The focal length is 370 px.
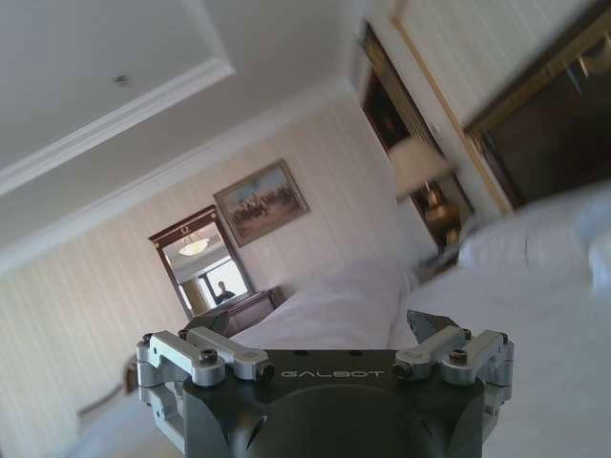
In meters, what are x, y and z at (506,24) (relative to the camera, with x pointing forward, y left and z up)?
(1.392, -0.771, 0.779)

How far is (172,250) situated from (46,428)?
2182 millimetres

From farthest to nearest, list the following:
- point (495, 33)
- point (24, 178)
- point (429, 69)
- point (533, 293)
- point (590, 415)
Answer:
point (24, 178), point (429, 69), point (495, 33), point (533, 293), point (590, 415)

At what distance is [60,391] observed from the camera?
3711 mm

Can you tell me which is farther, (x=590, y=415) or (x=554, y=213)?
(x=554, y=213)

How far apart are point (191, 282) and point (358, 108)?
240.0cm

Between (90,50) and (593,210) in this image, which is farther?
(90,50)

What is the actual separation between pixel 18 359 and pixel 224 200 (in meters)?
2.652

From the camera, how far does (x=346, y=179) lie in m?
3.690

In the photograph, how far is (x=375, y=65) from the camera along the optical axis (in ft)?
9.082

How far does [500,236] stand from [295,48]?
230.3cm

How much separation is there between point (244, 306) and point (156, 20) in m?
2.175

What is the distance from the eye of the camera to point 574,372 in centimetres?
54.0

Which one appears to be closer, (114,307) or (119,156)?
(119,156)

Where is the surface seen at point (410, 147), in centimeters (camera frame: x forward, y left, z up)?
(232.5, -67.7, 52.3)

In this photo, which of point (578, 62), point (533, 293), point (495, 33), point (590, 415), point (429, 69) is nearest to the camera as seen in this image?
point (590, 415)

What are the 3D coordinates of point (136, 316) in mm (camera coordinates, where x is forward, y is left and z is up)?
(3728, 1655, -854)

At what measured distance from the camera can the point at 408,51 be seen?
2.229m

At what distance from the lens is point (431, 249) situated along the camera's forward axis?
140.43 inches

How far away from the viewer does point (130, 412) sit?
66.9cm

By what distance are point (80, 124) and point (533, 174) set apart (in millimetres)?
2923

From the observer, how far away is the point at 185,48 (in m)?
2.528

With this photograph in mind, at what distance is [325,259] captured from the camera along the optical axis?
143.56 inches
